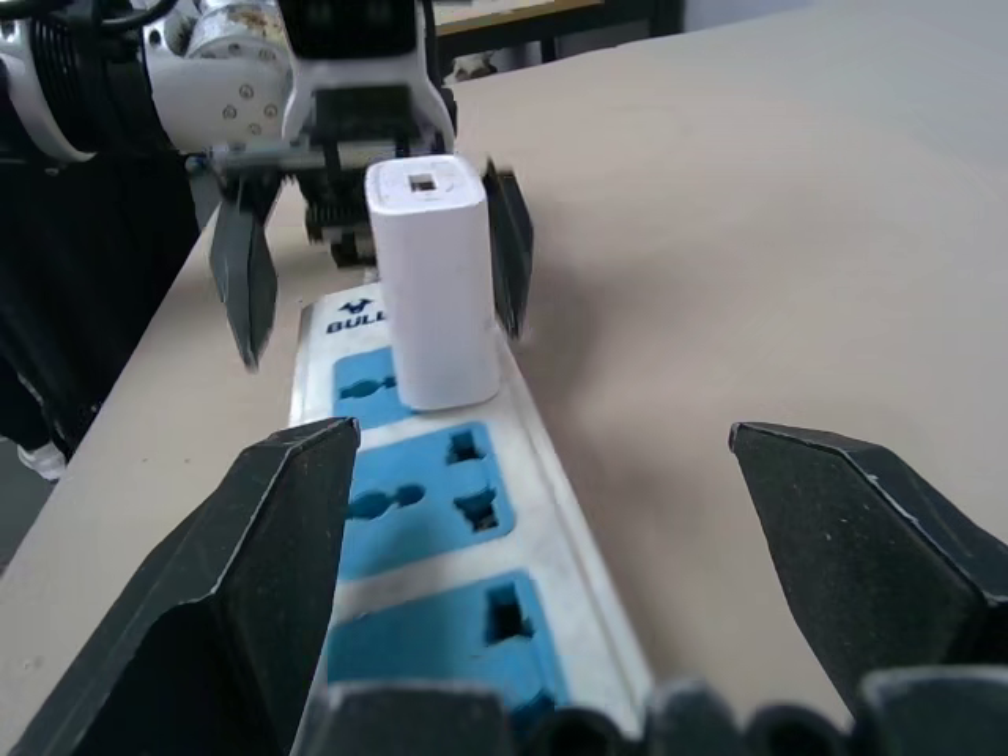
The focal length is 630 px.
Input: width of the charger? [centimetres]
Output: Roughly 2.4 cm.
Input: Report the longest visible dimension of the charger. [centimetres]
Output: Roughly 6.0 cm.
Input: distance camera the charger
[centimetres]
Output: Roughly 13.3 cm.
